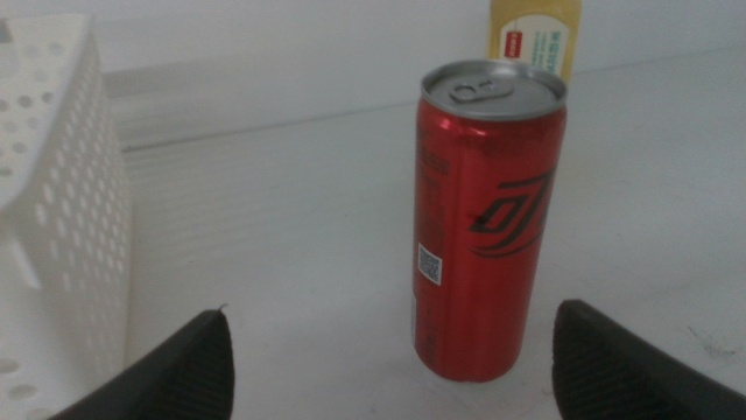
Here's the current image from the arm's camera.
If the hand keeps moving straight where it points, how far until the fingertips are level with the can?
That'd be 8.1 cm.

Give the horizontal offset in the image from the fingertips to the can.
Best guess: 3.8 cm to the right.

